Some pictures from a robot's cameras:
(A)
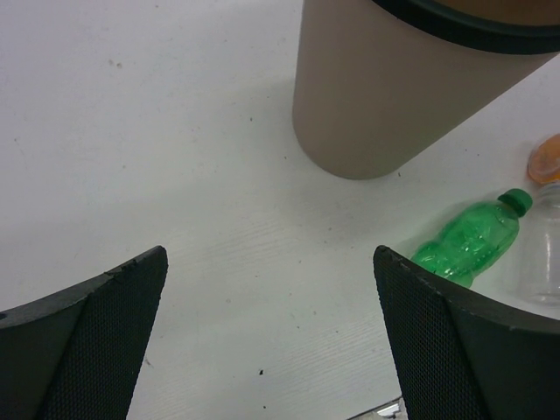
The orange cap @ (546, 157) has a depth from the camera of 41 centimetres.
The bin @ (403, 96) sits 22 centimetres from the camera.
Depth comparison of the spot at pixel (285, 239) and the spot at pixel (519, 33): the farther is the spot at pixel (285, 239).
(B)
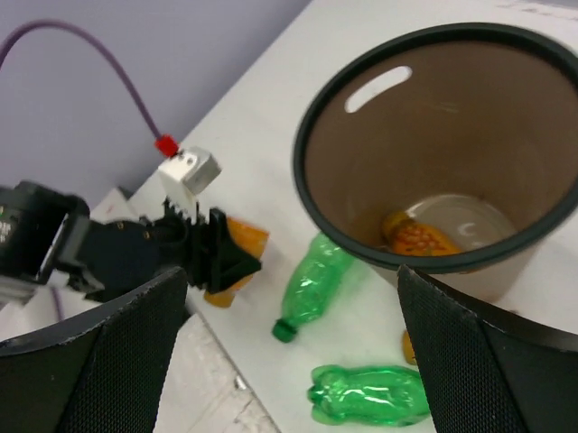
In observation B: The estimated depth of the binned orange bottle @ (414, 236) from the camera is 42 centimetres.
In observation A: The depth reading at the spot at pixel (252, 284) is 36 centimetres.
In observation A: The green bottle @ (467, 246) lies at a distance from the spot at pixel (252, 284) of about 23 centimetres.
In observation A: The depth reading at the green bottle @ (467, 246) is 35 centimetres.
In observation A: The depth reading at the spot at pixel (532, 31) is 16 centimetres.
